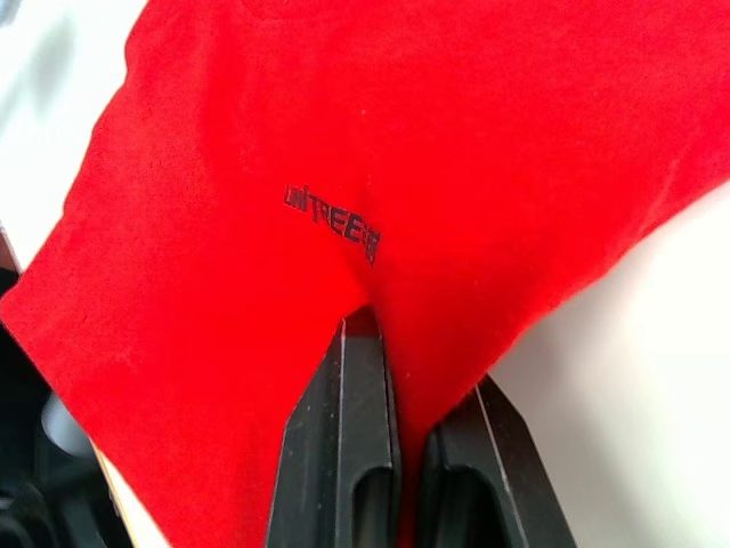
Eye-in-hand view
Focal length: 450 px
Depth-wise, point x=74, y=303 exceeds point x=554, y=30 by eighty-two millimetres.
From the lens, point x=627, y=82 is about seventy-four millimetres away.
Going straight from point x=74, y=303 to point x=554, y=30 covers one hundred seventy-two millimetres.
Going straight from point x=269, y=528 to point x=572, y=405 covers fifty-nine millimetres.
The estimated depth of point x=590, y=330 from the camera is eighty millimetres.
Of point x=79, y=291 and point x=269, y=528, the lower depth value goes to point x=269, y=528.
